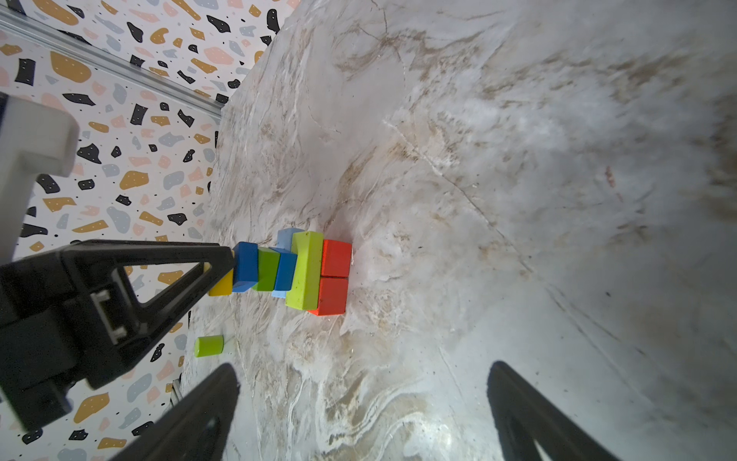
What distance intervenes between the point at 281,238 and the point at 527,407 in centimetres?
22.0

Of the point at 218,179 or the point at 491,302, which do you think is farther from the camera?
the point at 218,179

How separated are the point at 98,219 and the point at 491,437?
862 mm

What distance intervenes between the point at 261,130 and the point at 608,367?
515mm

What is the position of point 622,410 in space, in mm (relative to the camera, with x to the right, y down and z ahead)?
(105, 69, 104)

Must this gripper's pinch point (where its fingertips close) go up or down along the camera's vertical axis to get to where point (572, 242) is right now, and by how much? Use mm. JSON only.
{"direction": "up", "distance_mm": 44}

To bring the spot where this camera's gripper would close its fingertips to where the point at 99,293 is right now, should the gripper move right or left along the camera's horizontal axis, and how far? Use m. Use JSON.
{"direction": "left", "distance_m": 0.134}

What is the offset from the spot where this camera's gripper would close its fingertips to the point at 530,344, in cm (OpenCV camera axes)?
(8.5, 0.4, 3.6)

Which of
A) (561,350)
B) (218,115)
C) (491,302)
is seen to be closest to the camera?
(561,350)

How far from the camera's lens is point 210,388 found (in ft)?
0.26

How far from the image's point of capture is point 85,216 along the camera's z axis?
60.3cm

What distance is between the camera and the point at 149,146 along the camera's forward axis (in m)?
0.69

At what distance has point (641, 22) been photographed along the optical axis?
11.7cm

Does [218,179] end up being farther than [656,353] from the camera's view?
Yes

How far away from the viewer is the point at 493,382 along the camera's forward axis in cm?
9.1

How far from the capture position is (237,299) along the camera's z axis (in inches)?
17.09

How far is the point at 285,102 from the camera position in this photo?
40.8 cm

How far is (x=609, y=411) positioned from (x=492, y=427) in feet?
0.17

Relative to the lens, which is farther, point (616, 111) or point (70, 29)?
point (70, 29)

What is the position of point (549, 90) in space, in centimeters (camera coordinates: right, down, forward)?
(10.1, -7.0, 14.1)

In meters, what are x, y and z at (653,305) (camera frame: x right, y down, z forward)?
(0.115, 0.029, 0.102)

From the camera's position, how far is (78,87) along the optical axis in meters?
0.60

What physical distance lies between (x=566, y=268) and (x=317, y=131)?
0.28m

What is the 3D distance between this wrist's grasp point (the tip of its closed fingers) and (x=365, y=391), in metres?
0.13

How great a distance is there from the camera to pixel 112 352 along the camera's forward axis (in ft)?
0.43

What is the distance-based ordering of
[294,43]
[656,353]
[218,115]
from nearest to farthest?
[656,353], [294,43], [218,115]

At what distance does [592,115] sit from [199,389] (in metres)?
0.19
